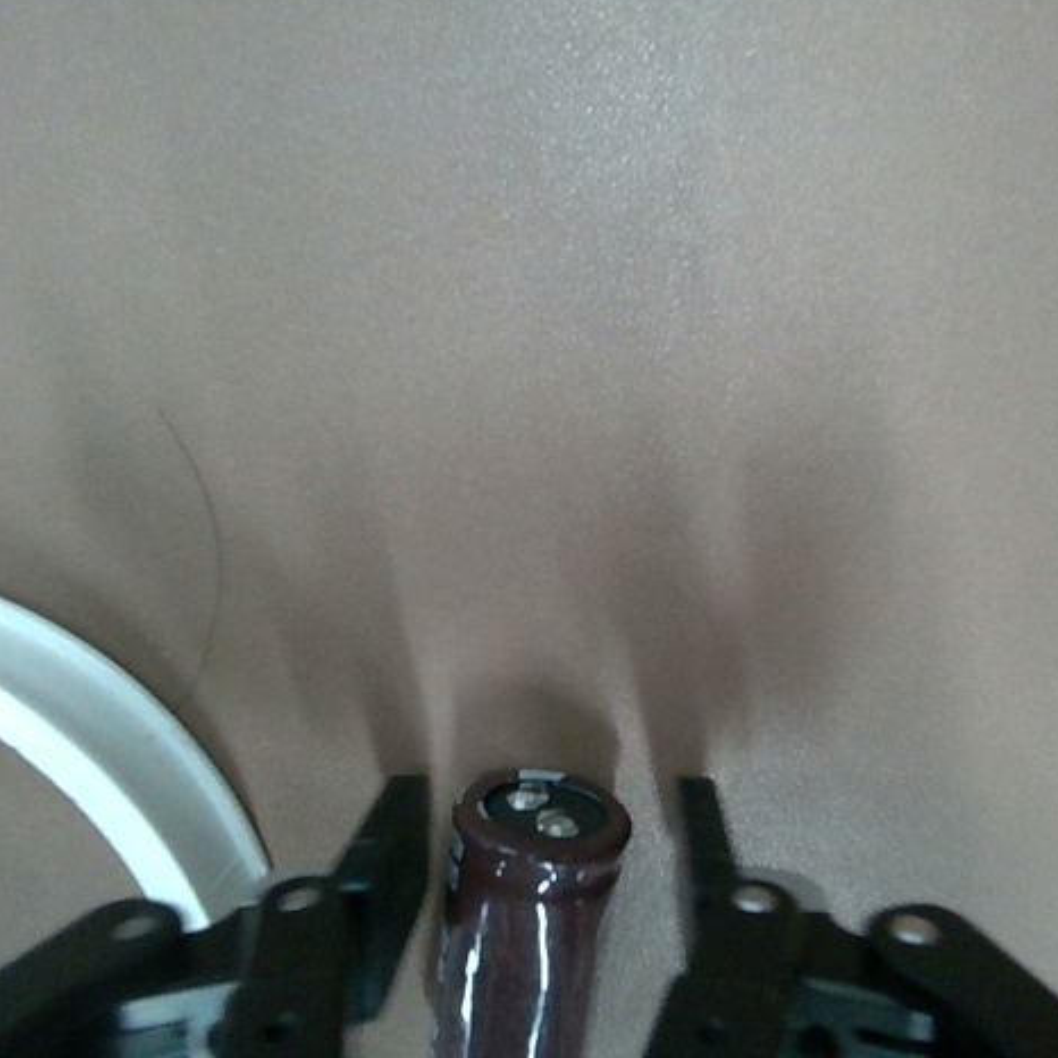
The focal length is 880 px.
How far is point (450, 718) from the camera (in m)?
0.16
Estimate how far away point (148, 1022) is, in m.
0.10
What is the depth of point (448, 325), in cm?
15.0
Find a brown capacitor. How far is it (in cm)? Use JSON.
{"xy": [527, 900], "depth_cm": 13.3}
